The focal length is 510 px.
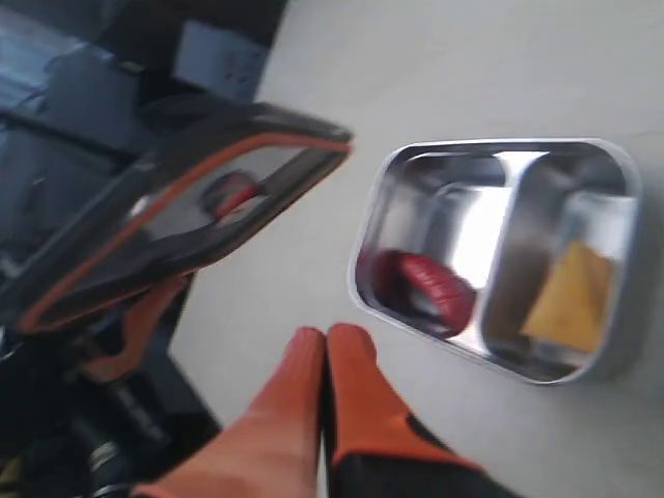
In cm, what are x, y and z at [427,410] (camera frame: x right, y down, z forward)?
(7.8, 14.7, 41.2)

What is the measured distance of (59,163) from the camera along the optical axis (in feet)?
5.906

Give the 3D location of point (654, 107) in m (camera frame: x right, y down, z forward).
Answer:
(0.212, -0.078, 0.337)

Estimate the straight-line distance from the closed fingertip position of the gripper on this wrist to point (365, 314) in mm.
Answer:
393

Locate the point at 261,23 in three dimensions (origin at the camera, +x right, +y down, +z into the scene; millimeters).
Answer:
(-255, -759, 1921)

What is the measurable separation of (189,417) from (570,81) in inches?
28.07

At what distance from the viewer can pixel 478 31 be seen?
0.499m

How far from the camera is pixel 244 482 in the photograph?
0.198 ft

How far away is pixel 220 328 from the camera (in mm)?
775

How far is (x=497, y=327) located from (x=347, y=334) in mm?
258

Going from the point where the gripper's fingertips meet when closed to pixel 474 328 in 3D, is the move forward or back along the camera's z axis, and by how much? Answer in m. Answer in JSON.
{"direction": "forward", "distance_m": 0.211}

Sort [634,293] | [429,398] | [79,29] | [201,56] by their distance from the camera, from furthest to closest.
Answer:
[79,29]
[201,56]
[429,398]
[634,293]

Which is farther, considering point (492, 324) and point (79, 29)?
point (79, 29)

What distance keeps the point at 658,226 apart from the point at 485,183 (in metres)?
0.137

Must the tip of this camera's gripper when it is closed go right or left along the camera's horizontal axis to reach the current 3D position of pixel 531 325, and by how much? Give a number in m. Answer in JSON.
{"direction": "right", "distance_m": 0.128}

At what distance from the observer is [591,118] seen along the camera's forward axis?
37.1cm

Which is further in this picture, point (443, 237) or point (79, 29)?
point (79, 29)

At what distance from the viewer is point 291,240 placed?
67.7cm

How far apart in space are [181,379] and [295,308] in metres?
0.352

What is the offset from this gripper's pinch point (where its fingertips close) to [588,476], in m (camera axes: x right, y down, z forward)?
(0.152, 0.115, 0.182)

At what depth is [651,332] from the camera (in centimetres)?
29.9

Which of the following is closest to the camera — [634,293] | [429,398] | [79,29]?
[634,293]

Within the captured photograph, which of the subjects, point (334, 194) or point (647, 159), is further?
point (334, 194)

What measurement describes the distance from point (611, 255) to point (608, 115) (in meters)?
0.103

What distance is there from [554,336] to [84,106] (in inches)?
76.97

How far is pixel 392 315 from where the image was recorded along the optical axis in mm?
416

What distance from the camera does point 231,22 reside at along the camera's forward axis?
1.864 metres
